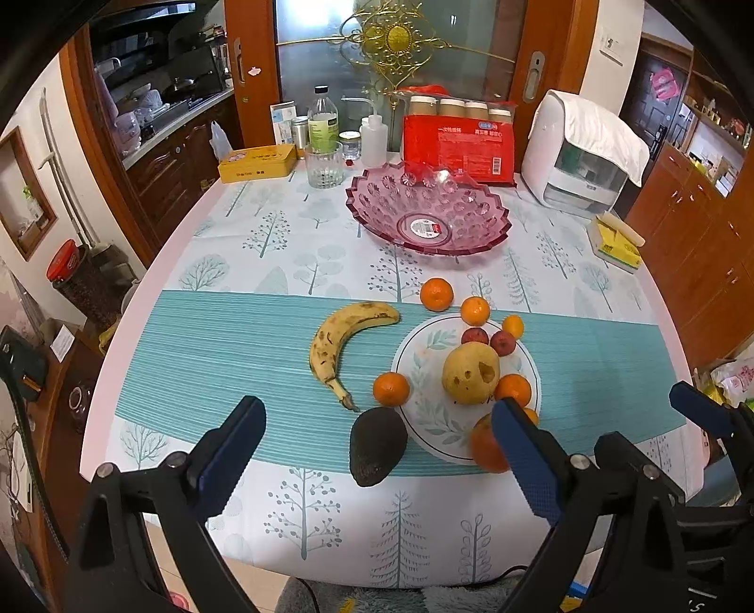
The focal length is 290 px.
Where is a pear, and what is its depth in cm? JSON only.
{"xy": [470, 375], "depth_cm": 28.6}
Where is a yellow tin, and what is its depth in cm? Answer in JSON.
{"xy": [257, 163], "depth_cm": 56.4}
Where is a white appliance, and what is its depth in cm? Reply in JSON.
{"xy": [582, 156], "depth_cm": 45.2}
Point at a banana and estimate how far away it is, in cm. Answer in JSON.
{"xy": [337, 340], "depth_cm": 34.1}
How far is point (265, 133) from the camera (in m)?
0.654
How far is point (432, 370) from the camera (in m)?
0.350
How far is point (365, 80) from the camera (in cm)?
55.5
